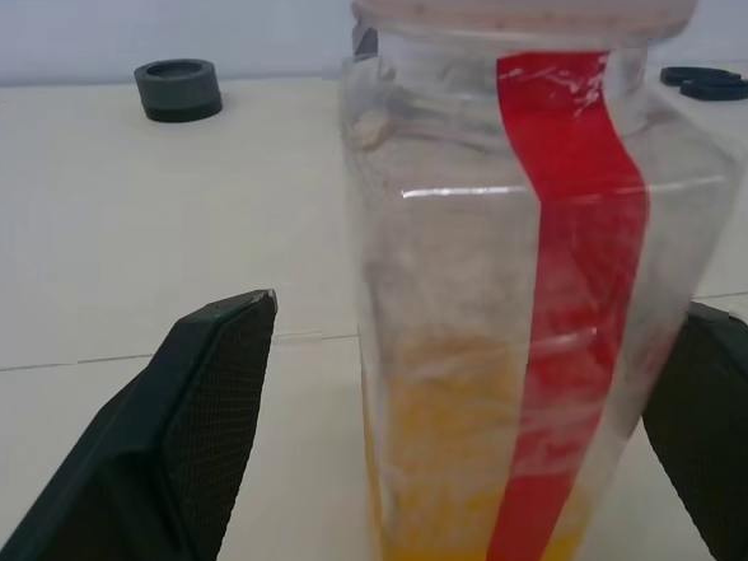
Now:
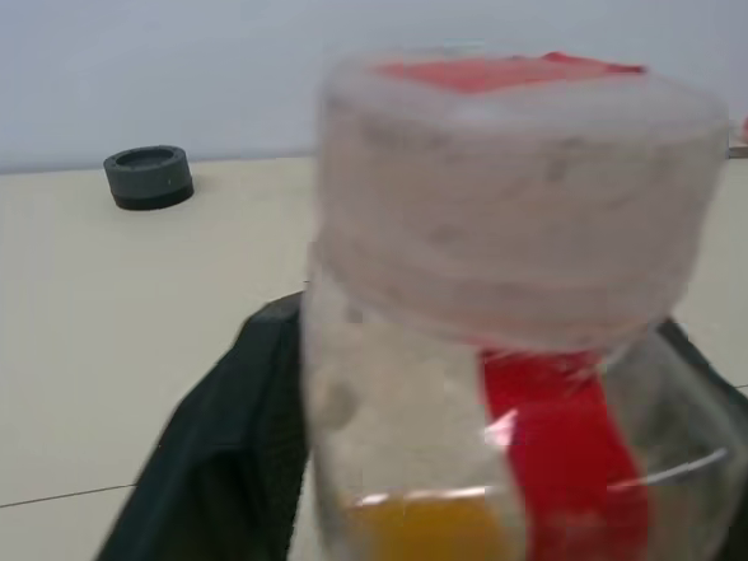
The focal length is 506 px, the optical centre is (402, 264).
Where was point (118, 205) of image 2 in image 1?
[149, 117]
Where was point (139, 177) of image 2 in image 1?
[169, 87]
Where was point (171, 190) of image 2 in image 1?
[200, 102]
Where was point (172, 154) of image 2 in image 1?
[201, 67]
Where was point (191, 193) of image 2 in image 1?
[220, 109]
